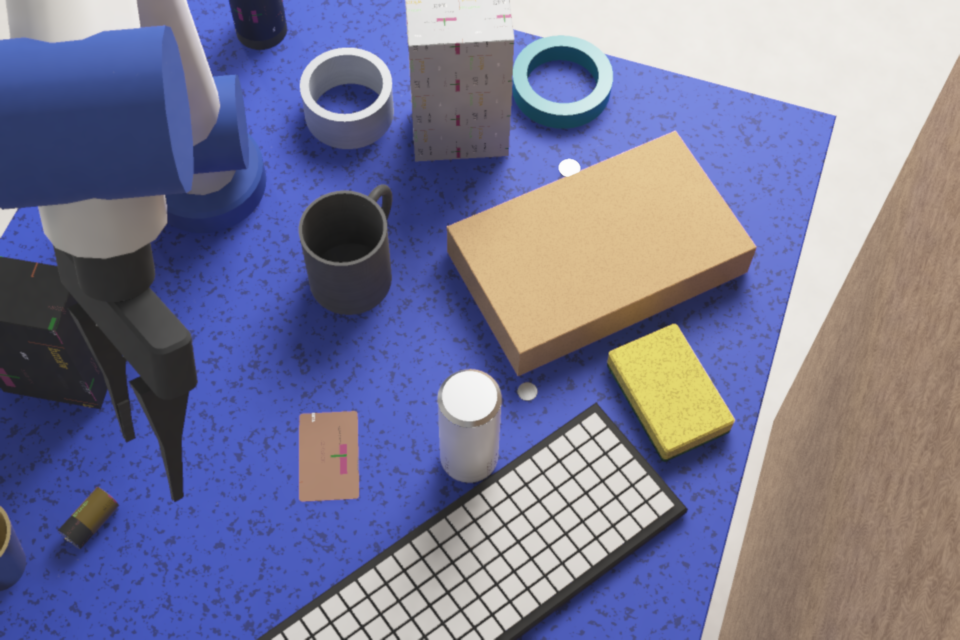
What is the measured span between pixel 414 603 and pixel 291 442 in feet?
0.639

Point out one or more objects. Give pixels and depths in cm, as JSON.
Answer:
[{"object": "battery", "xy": [88, 517], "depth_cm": 116.7}, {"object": "coin", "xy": [569, 167], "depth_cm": 137.2}]

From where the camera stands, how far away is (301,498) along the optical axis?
3.947 ft

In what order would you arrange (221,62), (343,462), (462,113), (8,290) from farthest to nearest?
(221,62)
(462,113)
(343,462)
(8,290)

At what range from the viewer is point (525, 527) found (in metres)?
1.175

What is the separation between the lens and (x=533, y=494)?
3.914 ft

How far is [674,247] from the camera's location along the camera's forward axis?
50.16 inches

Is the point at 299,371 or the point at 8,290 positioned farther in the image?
the point at 299,371

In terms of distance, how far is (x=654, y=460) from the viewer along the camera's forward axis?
1.224m

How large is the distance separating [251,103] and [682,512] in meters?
0.620

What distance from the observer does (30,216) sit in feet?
4.397

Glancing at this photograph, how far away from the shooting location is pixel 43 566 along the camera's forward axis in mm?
1172

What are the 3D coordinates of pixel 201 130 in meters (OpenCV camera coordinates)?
(-0.253, -0.172, 1.214)

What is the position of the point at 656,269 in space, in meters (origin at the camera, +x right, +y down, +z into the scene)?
(0.166, -0.048, 1.262)

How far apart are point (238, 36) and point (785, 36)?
1299 mm

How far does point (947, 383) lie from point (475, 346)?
0.493 metres

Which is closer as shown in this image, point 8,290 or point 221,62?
point 8,290

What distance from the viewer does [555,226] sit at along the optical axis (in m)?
1.284
